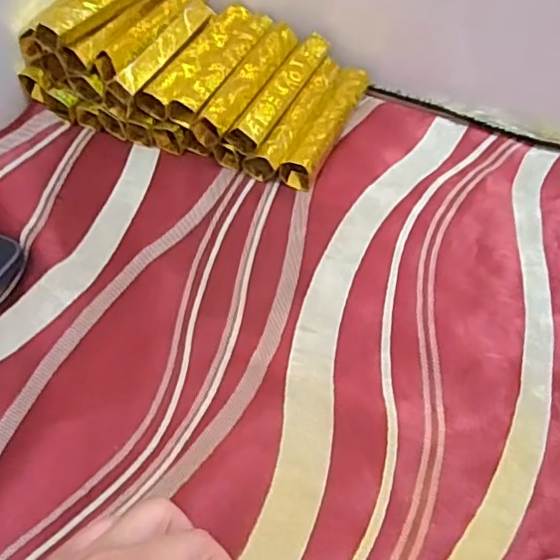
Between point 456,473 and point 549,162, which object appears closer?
point 456,473

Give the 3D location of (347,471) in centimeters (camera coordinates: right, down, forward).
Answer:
(3.5, 10.0, 30.0)

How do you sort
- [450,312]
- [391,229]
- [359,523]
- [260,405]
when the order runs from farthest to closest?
1. [391,229]
2. [450,312]
3. [260,405]
4. [359,523]

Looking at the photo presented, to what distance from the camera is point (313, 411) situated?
319mm

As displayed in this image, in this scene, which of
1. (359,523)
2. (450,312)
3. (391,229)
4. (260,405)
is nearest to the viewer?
(359,523)

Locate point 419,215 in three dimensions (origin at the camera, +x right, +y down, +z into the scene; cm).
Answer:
(9.9, -4.5, 41.8)

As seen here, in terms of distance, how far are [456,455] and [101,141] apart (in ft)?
1.12

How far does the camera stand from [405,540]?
27.9 centimetres

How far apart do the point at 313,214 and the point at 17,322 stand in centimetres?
20.3

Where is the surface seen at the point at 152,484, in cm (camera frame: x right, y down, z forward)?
(-6.4, 10.4, 29.4)

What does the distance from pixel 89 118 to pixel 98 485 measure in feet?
0.98

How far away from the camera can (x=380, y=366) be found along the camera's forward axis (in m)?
0.34

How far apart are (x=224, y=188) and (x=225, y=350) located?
0.458 feet

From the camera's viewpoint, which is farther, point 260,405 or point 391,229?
point 391,229

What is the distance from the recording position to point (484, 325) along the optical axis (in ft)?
1.17

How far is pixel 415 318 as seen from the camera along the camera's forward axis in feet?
1.19

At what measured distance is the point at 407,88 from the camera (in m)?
0.49

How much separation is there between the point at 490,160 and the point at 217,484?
1.039 ft

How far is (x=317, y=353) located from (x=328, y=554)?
11.2cm

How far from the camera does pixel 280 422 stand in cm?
31.7

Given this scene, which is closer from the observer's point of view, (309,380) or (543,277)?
(309,380)

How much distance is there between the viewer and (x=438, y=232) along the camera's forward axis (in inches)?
16.06

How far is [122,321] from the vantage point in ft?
1.18
